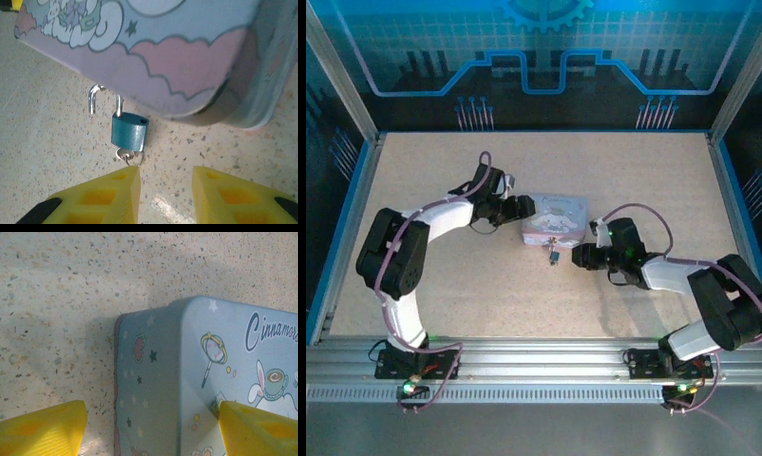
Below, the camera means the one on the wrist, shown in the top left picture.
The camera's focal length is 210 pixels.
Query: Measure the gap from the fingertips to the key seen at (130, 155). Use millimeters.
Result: 70mm
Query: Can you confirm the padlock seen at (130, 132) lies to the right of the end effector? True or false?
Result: False
